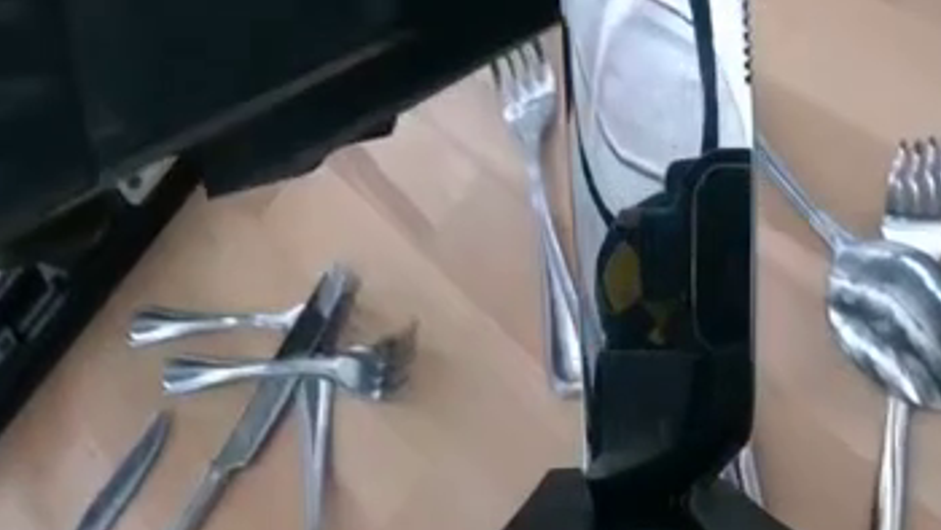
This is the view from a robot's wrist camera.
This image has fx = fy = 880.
Prompt: If you stood facing the lens, would the knife seen at <116, 493> be on your right compared to the spoon seen at <902, 316>?
Options: yes | no
Response: yes

Prompt: Would a rightward sideways sweep of the gripper, in the camera's view, be the direction that could clip the knife seen at <116, 493>?
Options: no | yes
Response: no

Prompt: If the spoon seen at <902, 316> and the knife seen at <116, 493> were towed in a line straight toward the camera, would the spoon seen at <902, 316> be in front?
Options: yes | no
Response: yes

Prompt: The utensil handle seen at <893, 450> sits toward which compass direction, east or west, if this photo was taken with the camera level and looking south?
Options: west | east
Response: west

Prompt: If a horizontal line sweeps down the photo from its top edge, which would it touch first, the knife seen at <116, 493> or the spoon seen at <902, 316>?
Options: the knife | the spoon
Response: the spoon

Prompt: If you swept your eyes down from the top edge of the picture, which of the knife seen at <116, 493> or the spoon seen at <902, 316> would you come to first?
Options: the knife | the spoon
Response: the spoon

